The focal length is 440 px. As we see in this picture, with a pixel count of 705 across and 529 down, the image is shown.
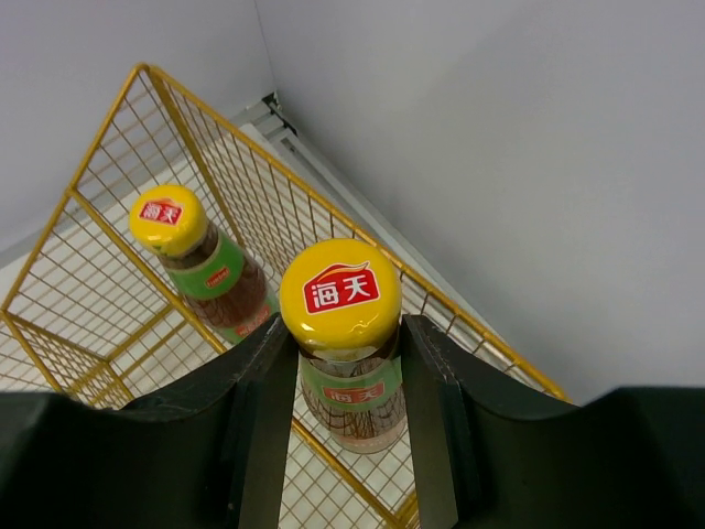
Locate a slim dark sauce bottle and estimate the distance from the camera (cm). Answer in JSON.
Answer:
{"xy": [344, 332], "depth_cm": 10.5}

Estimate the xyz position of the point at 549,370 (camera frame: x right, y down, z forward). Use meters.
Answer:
(0.190, 0.102, 0.408)

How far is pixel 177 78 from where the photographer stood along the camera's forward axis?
0.467 meters

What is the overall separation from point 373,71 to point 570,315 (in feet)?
0.833

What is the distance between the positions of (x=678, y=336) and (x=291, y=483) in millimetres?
295

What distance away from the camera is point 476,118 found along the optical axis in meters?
0.296

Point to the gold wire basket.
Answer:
[100, 198]

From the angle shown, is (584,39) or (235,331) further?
(235,331)

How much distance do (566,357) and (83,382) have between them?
0.403 metres

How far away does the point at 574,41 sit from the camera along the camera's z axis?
0.210m

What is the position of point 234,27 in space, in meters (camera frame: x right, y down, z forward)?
(-0.125, -0.256, 0.468)

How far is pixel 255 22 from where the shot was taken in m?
0.478

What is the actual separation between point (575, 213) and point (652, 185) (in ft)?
0.181

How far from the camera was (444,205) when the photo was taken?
393 mm

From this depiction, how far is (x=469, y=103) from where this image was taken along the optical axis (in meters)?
0.293

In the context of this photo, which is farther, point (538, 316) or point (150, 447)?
point (538, 316)

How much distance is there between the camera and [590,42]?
0.670 ft

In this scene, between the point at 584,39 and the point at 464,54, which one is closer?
the point at 584,39

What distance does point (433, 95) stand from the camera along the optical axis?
317 mm
